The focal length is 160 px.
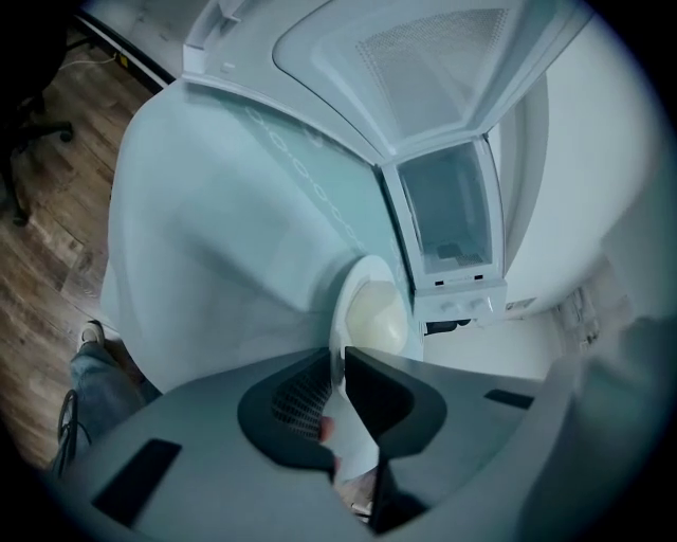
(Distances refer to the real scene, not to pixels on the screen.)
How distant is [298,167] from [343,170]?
0.095m

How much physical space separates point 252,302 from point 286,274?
0.088 ft

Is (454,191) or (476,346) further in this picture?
(476,346)

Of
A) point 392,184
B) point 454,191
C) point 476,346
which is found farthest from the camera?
point 476,346

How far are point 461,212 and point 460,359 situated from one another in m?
2.708

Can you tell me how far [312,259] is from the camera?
0.116 meters

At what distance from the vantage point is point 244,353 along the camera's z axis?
0.211ft

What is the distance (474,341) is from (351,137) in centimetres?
319.6

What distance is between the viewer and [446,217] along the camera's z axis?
50.1 centimetres

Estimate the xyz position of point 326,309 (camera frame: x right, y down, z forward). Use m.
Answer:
(-0.010, 0.032, 0.129)

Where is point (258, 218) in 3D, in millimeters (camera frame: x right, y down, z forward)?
(-45, -29, 83)

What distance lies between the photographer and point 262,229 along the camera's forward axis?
0.084 m

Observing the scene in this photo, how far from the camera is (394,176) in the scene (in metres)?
0.315

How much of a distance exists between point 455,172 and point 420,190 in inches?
5.33

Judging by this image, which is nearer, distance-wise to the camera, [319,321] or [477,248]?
[319,321]

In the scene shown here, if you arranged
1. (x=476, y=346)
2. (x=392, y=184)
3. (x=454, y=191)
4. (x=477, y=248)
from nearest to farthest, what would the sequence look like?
(x=392, y=184), (x=477, y=248), (x=454, y=191), (x=476, y=346)

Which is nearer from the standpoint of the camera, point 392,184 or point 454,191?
point 392,184

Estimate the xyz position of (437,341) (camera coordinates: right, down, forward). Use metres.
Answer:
(1.672, 1.203, 2.323)

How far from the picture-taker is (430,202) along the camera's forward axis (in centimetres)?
50.5

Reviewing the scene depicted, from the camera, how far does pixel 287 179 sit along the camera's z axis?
105 millimetres

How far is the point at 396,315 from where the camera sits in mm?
137

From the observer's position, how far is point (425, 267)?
0.411 m

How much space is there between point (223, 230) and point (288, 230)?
1.64 inches
